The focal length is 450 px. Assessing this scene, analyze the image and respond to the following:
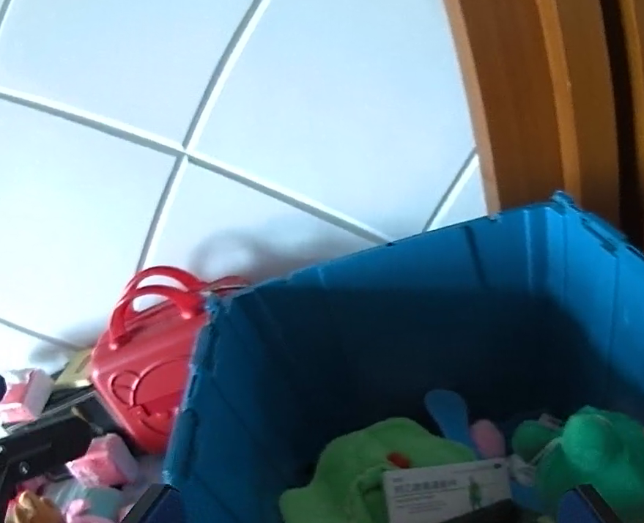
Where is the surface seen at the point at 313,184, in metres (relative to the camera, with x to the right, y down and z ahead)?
(-0.016, -0.125, 0.734)

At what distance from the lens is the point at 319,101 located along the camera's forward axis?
0.678 metres

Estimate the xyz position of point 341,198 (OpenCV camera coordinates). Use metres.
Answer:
(0.030, -0.105, 0.747)

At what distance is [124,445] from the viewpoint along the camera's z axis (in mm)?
712

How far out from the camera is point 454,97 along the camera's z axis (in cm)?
68.7

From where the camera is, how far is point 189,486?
26.4 cm

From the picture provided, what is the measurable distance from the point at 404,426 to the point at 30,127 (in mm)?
743

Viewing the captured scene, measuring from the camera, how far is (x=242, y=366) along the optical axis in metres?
0.448

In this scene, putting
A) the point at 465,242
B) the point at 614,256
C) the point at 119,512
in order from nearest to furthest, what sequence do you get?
1. the point at 614,256
2. the point at 465,242
3. the point at 119,512

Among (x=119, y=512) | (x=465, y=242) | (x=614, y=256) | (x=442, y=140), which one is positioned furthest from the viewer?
(x=442, y=140)

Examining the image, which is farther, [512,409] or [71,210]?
[71,210]

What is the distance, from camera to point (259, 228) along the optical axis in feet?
2.473

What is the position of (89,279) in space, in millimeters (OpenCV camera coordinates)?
(-426, 14, 751)

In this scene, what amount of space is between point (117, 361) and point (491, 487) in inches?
21.71

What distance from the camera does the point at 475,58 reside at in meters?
0.558

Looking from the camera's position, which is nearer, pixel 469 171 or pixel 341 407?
pixel 341 407

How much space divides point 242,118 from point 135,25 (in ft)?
0.791

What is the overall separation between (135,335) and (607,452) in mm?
634

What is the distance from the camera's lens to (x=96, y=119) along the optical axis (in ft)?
2.125

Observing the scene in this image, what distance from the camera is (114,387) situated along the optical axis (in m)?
0.644

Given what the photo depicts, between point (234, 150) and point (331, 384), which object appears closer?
point (331, 384)

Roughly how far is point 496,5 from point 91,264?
76.0 cm

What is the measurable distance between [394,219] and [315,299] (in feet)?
1.060
